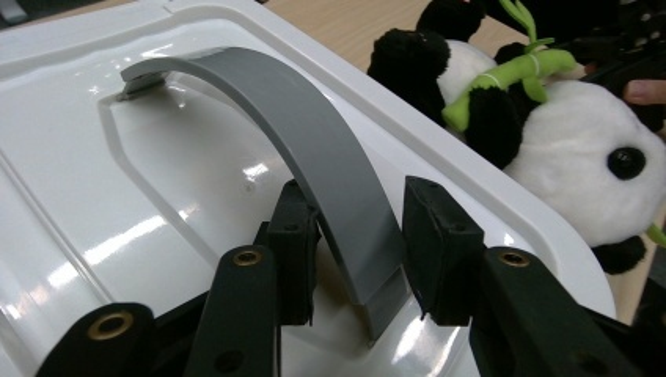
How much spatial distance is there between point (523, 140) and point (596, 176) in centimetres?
4.7

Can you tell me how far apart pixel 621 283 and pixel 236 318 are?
0.304m

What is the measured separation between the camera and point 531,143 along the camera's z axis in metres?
0.224

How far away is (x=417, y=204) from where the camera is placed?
9.3cm

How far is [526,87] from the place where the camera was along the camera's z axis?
9.24 inches

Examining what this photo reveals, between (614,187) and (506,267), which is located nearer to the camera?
(506,267)

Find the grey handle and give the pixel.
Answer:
(314, 134)

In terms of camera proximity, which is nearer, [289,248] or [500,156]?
[289,248]

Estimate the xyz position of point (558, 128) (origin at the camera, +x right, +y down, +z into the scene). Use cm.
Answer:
(14.6, -3.9, 21.9)

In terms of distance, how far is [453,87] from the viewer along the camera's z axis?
0.225 meters

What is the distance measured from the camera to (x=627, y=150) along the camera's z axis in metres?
0.208

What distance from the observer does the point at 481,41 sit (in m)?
0.453

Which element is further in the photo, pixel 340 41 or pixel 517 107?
pixel 340 41

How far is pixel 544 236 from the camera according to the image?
17.6cm

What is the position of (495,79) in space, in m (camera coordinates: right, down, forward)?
(0.107, -0.072, 0.223)

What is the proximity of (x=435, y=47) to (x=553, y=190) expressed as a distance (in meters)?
0.118

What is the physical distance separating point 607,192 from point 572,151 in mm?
32

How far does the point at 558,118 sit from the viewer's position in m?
0.220
